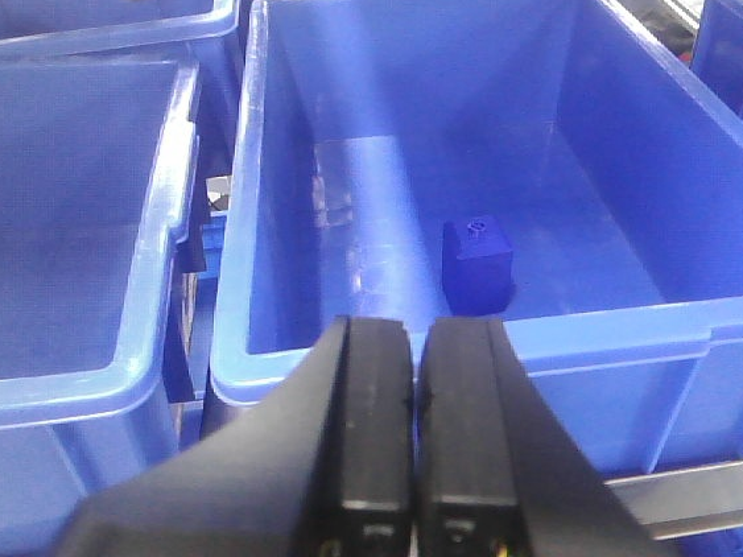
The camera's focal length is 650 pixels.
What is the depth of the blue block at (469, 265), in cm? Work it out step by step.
Actual size: about 5.6 cm
Edge pixels: (442, 265), (511, 265)
Apparent size = 511 - 442 = 69 px
Distance = focal length * actual size / apparent size = 650 * 5.6 / 69 = 52.8 cm
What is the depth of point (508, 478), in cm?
7.7
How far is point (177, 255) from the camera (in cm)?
39.1
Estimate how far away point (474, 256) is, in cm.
49.5
